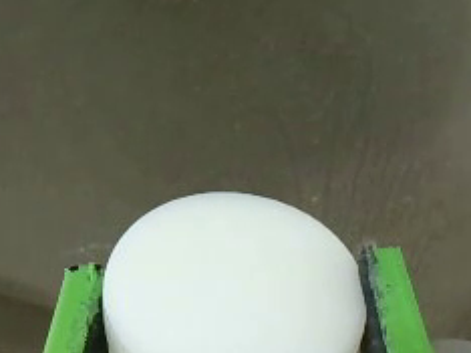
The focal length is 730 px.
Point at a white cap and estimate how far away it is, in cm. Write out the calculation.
Pixel: (232, 291)
Edges: (105, 313), (363, 313)
Size in pixels = 363 - 105 = 258 px
Physical size ≈ 4.7 cm
Distance = focal length · physical size / size in pixels = 730 · 4.7 / 258 = 13.3 cm
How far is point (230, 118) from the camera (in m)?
0.268
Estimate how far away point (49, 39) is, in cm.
25.2
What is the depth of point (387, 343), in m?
0.114
